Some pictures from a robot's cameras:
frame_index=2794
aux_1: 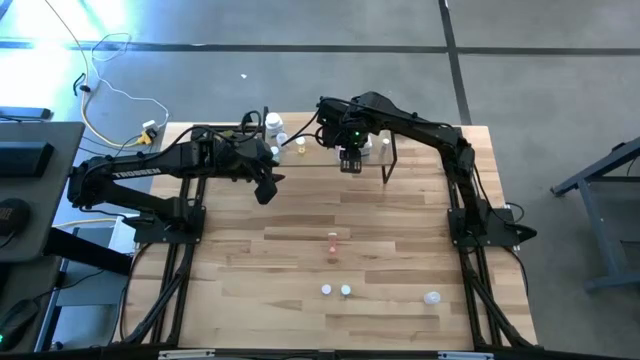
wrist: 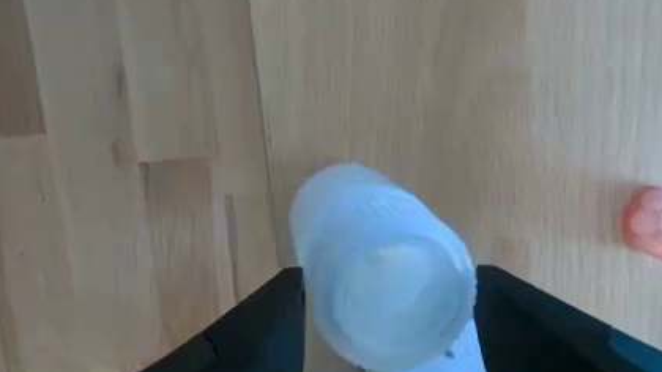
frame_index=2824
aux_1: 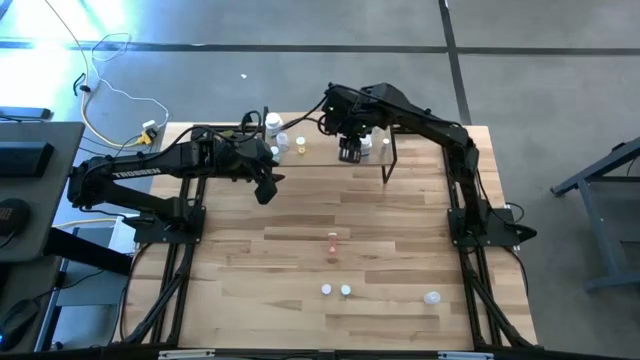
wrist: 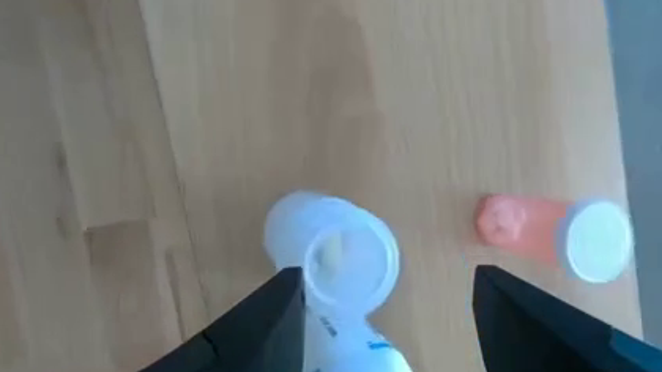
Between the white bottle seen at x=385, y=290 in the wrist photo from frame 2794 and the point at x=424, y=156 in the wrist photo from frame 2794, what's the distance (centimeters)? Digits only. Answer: 7.0
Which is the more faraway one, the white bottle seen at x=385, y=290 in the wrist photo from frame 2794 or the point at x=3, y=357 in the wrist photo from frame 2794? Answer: point at x=3, y=357 in the wrist photo from frame 2794
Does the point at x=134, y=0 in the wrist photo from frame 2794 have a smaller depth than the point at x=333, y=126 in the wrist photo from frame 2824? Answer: No
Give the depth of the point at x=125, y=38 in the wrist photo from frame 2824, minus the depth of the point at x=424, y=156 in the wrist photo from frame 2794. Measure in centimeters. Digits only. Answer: 16.4
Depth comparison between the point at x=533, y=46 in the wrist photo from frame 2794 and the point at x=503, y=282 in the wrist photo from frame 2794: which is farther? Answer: point at x=533, y=46 in the wrist photo from frame 2794
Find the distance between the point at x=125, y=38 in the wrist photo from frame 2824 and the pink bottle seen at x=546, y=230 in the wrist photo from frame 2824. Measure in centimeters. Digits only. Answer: 26.9
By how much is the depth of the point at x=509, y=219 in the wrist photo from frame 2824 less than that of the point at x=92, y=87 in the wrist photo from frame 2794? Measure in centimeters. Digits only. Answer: 7.1
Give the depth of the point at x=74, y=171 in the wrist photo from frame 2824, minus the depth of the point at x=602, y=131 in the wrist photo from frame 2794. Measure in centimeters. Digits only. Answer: 15.3
